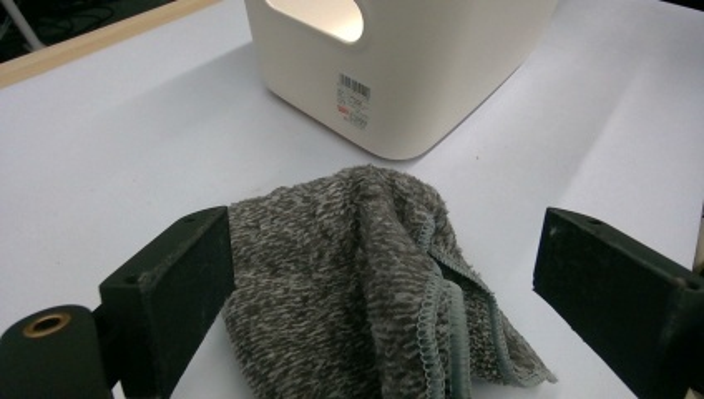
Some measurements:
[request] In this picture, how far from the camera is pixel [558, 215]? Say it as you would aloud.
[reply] four inches
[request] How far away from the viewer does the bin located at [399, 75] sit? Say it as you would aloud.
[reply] eight inches
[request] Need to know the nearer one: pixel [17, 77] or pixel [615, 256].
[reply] pixel [615, 256]
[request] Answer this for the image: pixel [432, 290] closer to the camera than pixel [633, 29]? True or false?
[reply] true
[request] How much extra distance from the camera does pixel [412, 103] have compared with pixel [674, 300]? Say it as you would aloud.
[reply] six inches
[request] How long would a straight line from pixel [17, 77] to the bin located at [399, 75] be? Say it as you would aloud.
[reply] fourteen inches
